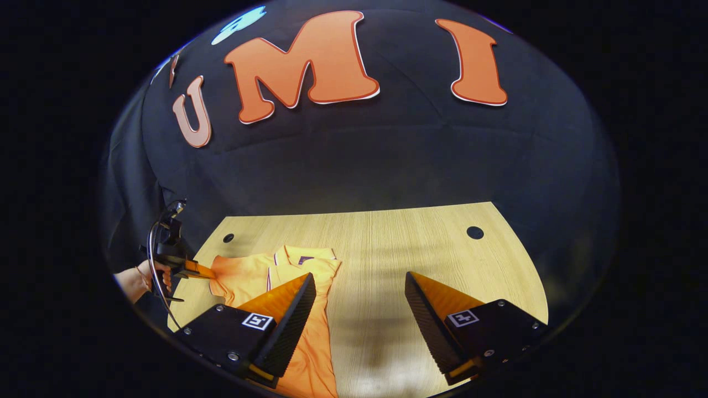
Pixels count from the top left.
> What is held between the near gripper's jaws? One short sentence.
Nothing is held between the near gripper's jaws.
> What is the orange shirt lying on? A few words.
On the wooden table
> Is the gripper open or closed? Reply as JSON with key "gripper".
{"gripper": "open"}
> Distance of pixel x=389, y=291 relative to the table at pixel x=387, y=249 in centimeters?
12.9 cm
